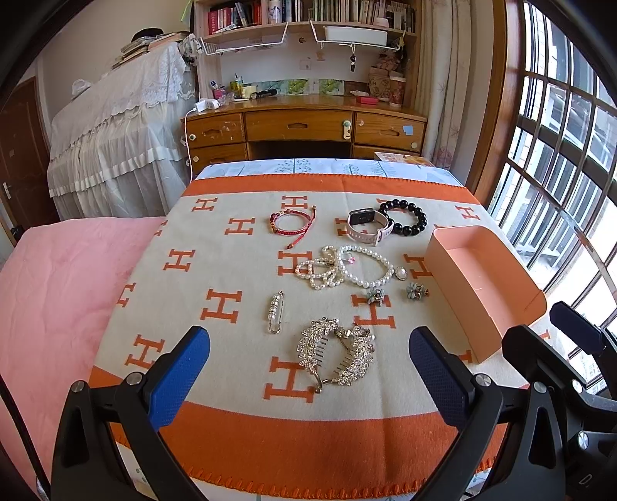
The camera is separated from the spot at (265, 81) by 117 centimetres.
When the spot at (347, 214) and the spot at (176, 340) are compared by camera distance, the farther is the spot at (347, 214).
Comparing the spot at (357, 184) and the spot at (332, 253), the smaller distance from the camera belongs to the spot at (332, 253).
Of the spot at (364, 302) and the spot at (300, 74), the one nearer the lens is the spot at (364, 302).
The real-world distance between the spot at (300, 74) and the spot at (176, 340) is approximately 156 centimetres.
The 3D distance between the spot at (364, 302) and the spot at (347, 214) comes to 17 centimetres.
